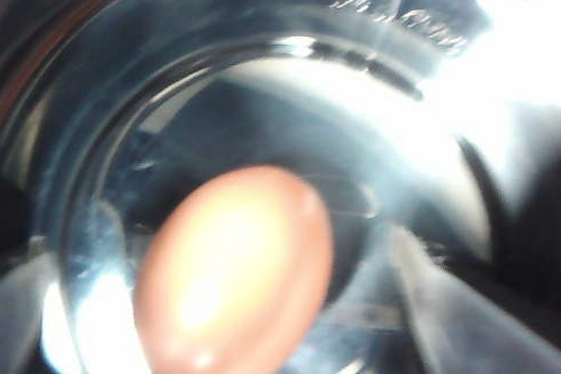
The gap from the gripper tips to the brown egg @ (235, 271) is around 2.6 cm.
